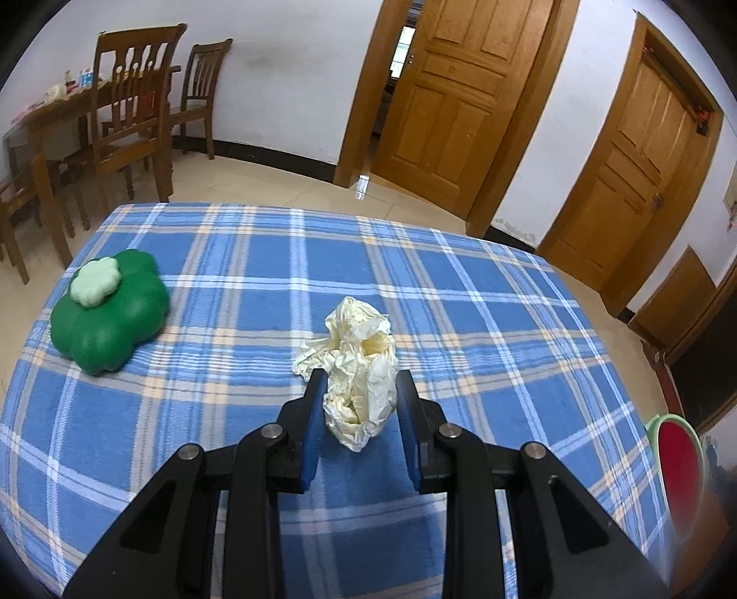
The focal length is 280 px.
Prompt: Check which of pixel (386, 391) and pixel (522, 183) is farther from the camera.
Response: Pixel (522, 183) lies farther out.

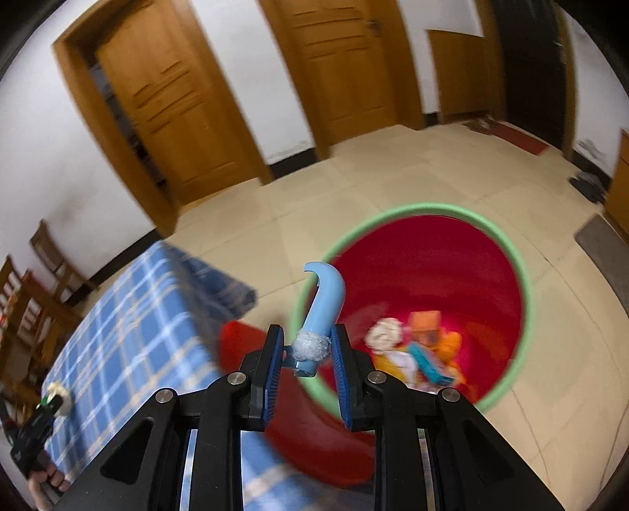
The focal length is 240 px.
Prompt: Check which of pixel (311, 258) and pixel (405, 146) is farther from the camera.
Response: Pixel (405, 146) lies farther out.

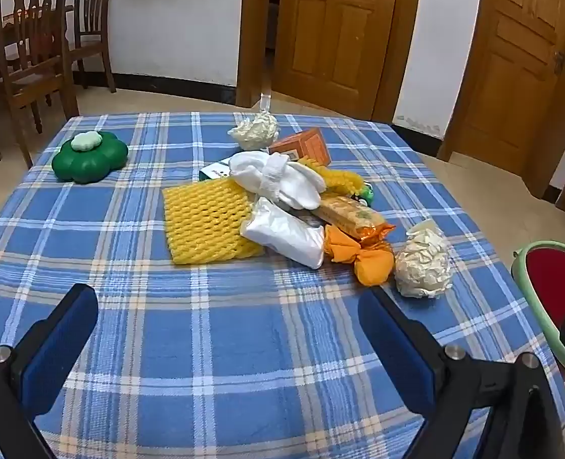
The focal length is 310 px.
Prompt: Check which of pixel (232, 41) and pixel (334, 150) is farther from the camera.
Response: Pixel (232, 41) lies farther out.

